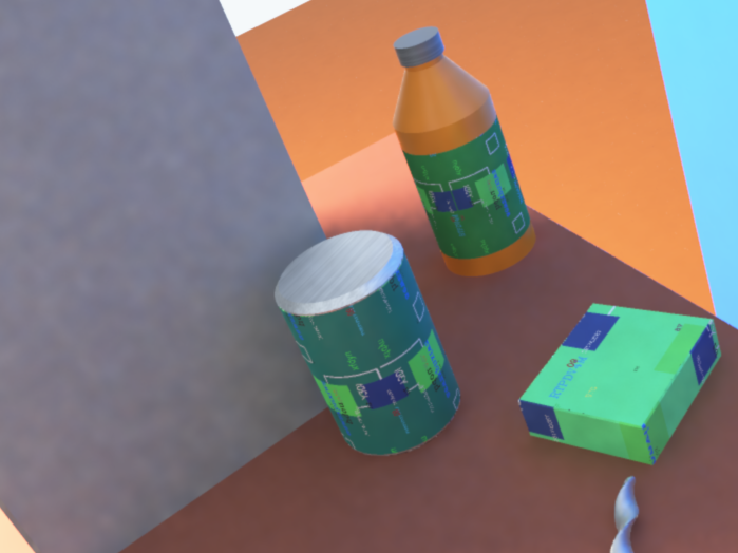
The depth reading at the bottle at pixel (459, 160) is 63 centimeters.
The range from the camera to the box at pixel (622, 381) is 50 centimeters.
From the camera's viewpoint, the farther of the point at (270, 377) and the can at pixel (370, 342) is the point at (270, 377).
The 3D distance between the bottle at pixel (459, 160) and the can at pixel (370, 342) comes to 17 centimeters.
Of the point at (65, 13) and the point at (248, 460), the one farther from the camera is the point at (248, 460).
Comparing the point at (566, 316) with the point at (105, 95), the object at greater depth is the point at (566, 316).
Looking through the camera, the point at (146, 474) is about 56 centimeters away.
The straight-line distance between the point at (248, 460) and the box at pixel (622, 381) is 23 centimeters.
